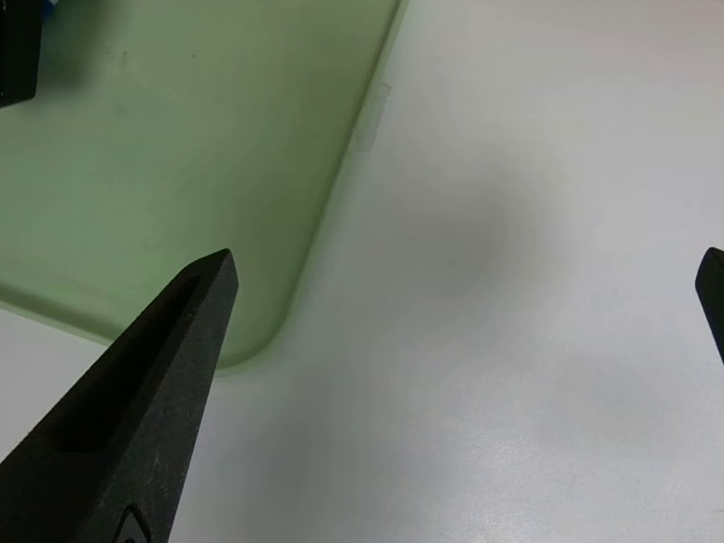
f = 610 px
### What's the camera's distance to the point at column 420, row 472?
Its depth is about 241 millimeters.

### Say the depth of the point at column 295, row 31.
Roughly 266 millimeters from the viewpoint.

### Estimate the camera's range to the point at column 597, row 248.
246 millimeters.

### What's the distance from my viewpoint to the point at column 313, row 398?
Roughly 248 millimeters.

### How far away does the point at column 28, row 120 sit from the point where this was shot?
270 millimeters, roughly.

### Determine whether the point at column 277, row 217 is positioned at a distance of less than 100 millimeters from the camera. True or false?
False.

